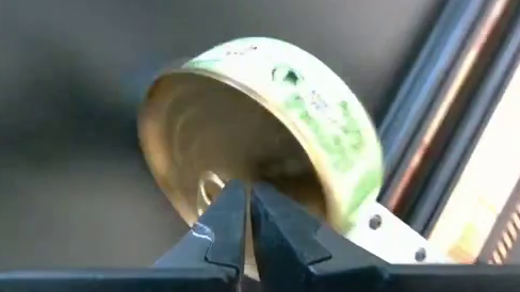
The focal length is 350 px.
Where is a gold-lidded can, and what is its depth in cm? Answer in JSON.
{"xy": [252, 117], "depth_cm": 9.5}
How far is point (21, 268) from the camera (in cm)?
13.4
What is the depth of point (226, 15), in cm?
15.3
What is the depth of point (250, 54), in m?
0.099
